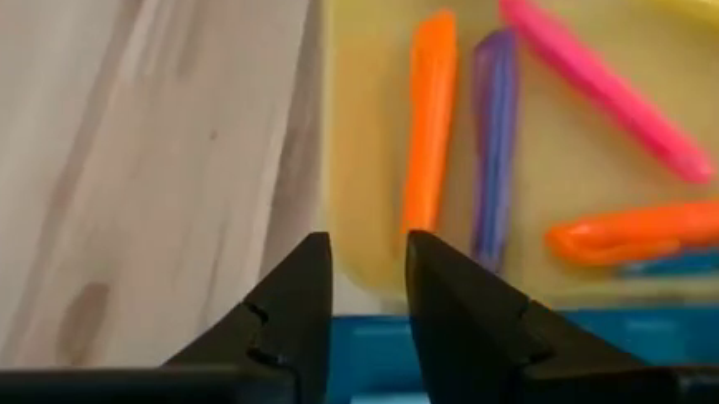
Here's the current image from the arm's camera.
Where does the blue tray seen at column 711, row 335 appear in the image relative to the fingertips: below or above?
below
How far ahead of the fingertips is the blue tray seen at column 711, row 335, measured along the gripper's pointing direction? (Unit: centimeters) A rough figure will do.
2 centimeters
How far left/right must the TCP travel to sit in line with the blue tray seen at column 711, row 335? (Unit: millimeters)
95 millimeters to the right
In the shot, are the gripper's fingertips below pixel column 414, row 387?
no
